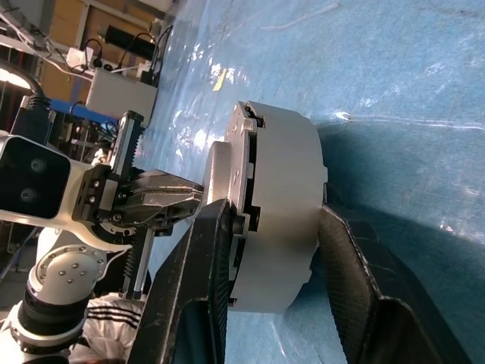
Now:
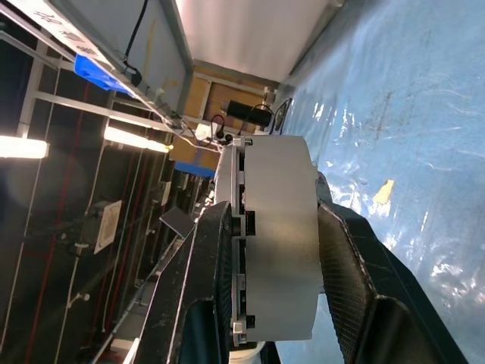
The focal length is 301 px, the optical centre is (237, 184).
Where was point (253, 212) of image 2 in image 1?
moved
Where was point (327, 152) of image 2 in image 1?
[189, 63]
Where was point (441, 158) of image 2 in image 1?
[248, 36]
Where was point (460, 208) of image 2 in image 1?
[250, 67]
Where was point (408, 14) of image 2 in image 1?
out of view
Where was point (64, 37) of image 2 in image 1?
out of view
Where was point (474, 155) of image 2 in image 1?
[263, 26]
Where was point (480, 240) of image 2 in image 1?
[255, 84]
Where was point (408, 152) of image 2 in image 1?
[233, 39]
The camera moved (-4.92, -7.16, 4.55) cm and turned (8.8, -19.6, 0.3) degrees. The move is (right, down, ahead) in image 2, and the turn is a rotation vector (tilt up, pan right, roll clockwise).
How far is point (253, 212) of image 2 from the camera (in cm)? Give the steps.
In image 1: it moved, so can't triangulate
Depth ~ 9.3 cm
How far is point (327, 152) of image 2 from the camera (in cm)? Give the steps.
In image 1: (189, 63)
Lens distortion: small
Without the rotation = (189, 63) rotated by (-8.8, 19.6, -0.3) degrees = (293, 114)
Disparity in y = 114 - 152 = -38 px
Pixels from centre = 114 - 184 = -70 px
Depth = (focal length * move down - pixels from centre * move ahead) / disparity = (301 * (-7.16) - (-70) * 4.55) / (-38) = (-2155.16 - (-318.5)) / (-38) = -1836.66 / (-38) = 48.3 cm
